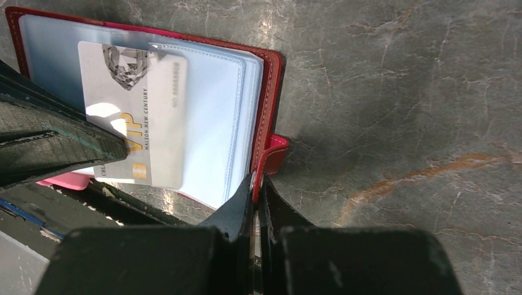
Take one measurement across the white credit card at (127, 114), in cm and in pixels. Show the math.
Actual size ≈ 5.8 cm
Endpoints: (86, 113), (184, 116)
Size in pixels = √((184 − 86)² + (116 − 113)²) = 98 px
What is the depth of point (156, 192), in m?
0.195
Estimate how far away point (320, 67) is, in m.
0.122
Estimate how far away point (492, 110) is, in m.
0.103
